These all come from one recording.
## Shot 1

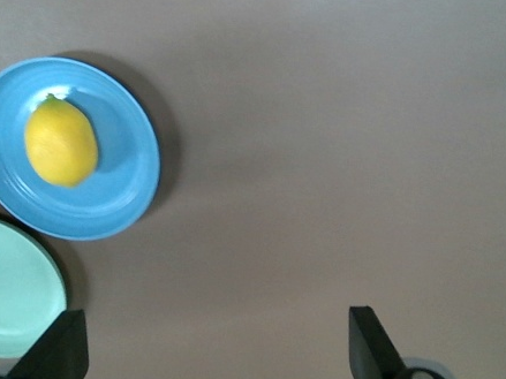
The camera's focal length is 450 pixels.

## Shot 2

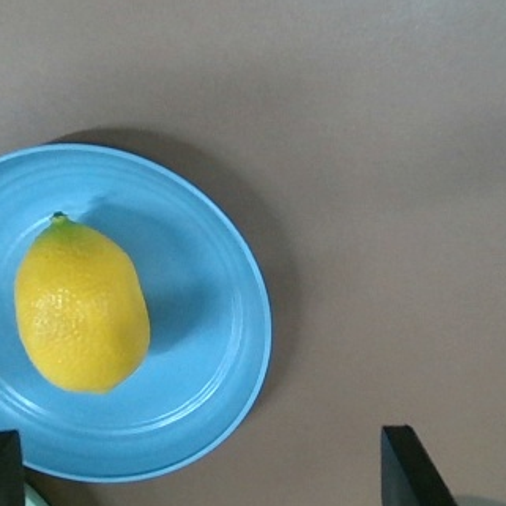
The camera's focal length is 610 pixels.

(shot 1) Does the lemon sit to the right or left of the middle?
left
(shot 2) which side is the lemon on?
left
